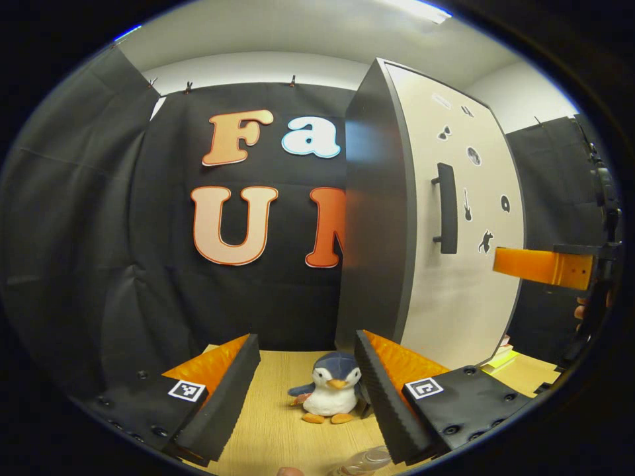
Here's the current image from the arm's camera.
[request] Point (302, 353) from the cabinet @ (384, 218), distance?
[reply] 24.6 inches
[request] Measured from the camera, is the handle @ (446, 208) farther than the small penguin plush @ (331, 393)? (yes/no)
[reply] no
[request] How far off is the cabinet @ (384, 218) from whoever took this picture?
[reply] 13.9 inches
